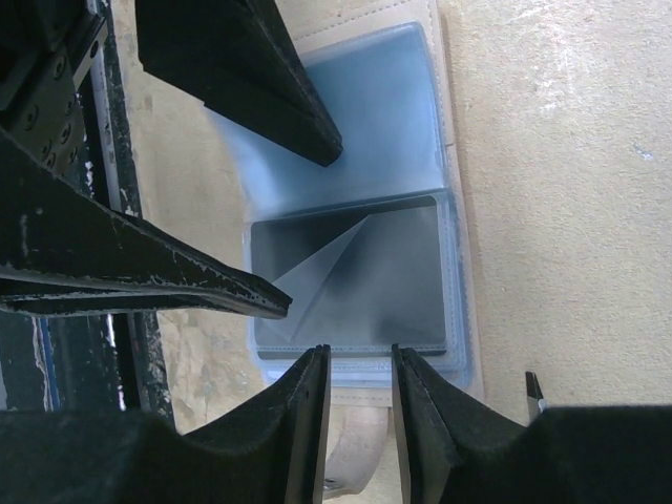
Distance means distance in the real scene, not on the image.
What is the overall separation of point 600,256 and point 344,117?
0.109 m

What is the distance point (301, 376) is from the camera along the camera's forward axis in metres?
0.106

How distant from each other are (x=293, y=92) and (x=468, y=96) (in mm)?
67

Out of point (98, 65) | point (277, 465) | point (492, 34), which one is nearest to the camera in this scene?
point (277, 465)

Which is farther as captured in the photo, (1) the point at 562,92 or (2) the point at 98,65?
(2) the point at 98,65

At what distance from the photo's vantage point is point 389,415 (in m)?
0.192

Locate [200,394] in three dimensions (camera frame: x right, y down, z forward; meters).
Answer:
(-0.072, 0.075, 0.245)

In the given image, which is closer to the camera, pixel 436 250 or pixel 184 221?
pixel 436 250

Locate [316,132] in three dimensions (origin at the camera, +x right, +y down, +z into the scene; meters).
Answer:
(-0.007, -0.043, 0.166)

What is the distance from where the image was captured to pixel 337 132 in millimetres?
173

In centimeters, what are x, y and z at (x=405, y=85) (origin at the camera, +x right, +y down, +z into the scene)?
(2.7, -6.3, 17.3)

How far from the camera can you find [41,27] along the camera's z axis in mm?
102

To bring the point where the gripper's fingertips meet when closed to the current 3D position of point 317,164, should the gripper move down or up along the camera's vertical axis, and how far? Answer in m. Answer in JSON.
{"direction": "up", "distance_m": 0.063}

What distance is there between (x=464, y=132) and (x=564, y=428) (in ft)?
0.507

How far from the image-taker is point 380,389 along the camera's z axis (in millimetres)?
192

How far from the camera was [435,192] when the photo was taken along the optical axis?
16.5 cm

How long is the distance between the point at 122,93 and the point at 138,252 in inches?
7.87

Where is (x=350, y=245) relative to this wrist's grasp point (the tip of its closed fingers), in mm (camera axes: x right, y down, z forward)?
(-3, -31, 31)

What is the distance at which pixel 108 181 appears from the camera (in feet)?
0.901

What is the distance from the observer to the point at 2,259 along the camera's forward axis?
2.91 inches

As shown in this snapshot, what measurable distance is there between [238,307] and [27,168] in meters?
0.073

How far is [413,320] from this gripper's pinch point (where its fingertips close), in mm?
27

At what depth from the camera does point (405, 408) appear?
10.5 centimetres

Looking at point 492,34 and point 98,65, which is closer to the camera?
point 492,34

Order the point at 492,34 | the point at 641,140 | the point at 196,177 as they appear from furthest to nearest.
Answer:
1. the point at 196,177
2. the point at 492,34
3. the point at 641,140

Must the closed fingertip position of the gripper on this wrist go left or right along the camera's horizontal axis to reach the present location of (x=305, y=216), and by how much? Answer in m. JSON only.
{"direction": "left", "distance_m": 0.021}

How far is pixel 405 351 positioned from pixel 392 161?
0.080 m
